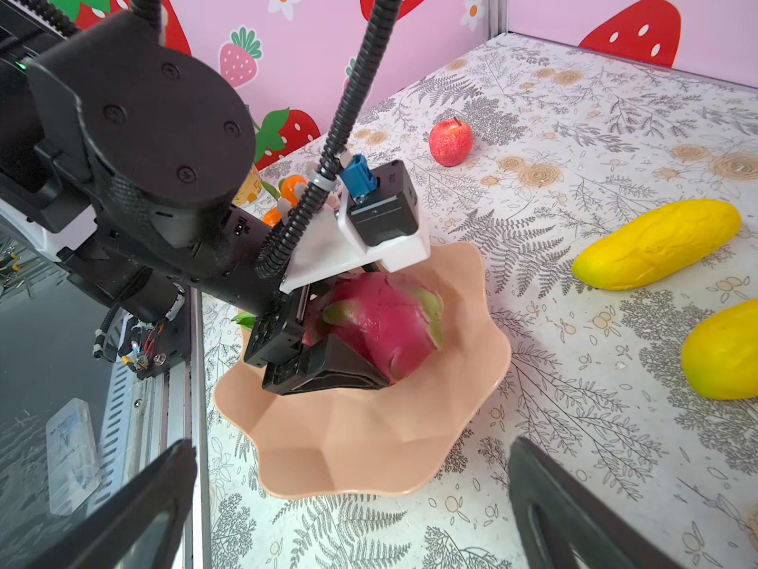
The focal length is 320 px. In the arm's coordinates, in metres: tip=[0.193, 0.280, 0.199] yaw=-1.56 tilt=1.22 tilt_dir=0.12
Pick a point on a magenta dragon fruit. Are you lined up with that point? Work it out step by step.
Magenta dragon fruit: pixel (380, 310)
Going straight down, the gripper lands at: (423, 531)
Gap right in the image ≈ 0.001 m
Gap up in the image ≈ 0.097 m
Image right, in the arm's axes = (cos(yaw), sin(yaw)) = (cos(-1.56), sin(-1.56)) = (0.011, -1.000)
Image up, in the arm's axes = (-sin(yaw), cos(yaw)) = (1.000, 0.011)
Move = gap right × image right + gap up × image up = 0.001 × (0.011, -1.000) + 0.097 × (1.000, 0.011) = (0.097, 0.000) m
Goal = tip + move = (0.193, 0.280) + (0.097, 0.000) = (0.290, 0.280) m
Distance to move = √(0.097² + 0.000²) = 0.097 m
Lined up (within 0.02 m)? 0.097 ≥ 0.02, so no
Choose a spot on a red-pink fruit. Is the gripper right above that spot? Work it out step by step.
Red-pink fruit: pixel (450, 136)
Going straight down, the gripper lands at: (423, 531)
Gap right in the image ≈ 0.102 m
Gap up in the image ≈ 0.383 m
Image right, in the arm's axes = (cos(yaw), sin(yaw)) = (cos(-1.56), sin(-1.56)) = (0.011, -1.000)
Image up, in the arm's axes = (-sin(yaw), cos(yaw)) = (1.000, 0.011)
Move = gap right × image right + gap up × image up = 0.102 × (0.011, -1.000) + 0.383 × (1.000, 0.011) = (0.384, -0.098) m
Goal = tip + move = (0.193, 0.280) + (0.384, -0.098) = (0.577, 0.182) m
Distance to move = √(0.384² + (-0.098)²) = 0.396 m
Lined up (within 0.02 m)? 0.396 ≥ 0.02, so no
